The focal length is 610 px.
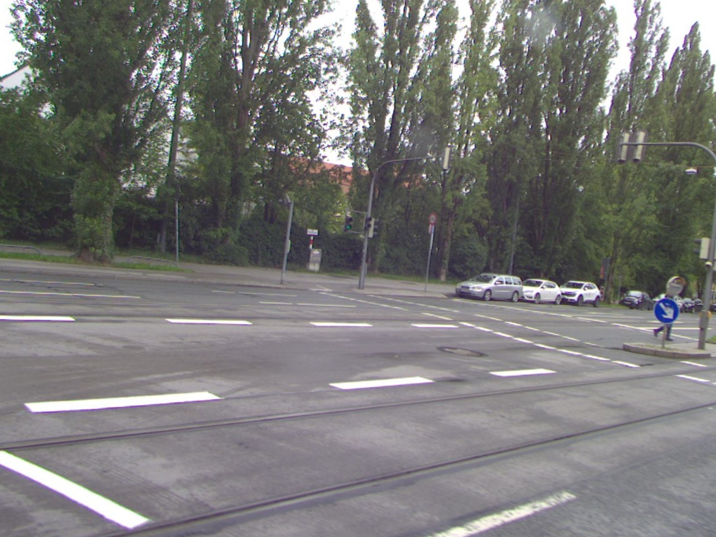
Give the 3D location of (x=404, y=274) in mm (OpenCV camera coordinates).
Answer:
(3139, 326, 40709)

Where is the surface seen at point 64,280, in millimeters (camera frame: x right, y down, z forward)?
(-7341, 285, 15600)

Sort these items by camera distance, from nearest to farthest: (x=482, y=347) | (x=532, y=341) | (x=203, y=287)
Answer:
(x=482, y=347)
(x=532, y=341)
(x=203, y=287)

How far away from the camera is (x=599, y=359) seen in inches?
463

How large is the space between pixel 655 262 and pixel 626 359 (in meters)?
59.2

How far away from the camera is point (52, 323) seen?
866 centimetres

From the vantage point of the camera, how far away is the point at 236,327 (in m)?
10.3

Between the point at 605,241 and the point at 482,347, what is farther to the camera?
the point at 605,241

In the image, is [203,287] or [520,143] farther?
[520,143]

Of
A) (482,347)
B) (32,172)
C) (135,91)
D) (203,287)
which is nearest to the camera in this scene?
(482,347)

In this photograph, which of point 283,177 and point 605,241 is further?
point 605,241

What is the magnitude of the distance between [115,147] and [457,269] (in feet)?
90.6

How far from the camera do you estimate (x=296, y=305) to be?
1503 centimetres

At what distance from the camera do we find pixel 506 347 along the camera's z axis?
12353mm

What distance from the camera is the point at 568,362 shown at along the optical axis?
35.6 feet

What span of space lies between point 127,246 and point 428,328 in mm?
20305

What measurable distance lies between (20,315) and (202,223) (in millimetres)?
22989

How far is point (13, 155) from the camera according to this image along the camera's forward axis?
24.4 metres

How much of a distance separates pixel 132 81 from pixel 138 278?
6423 millimetres

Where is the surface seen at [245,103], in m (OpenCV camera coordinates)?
(-5.70, -8.09, 30.97)

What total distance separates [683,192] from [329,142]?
52080 millimetres

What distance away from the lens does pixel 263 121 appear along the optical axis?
114ft

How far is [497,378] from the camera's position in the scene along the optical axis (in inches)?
329
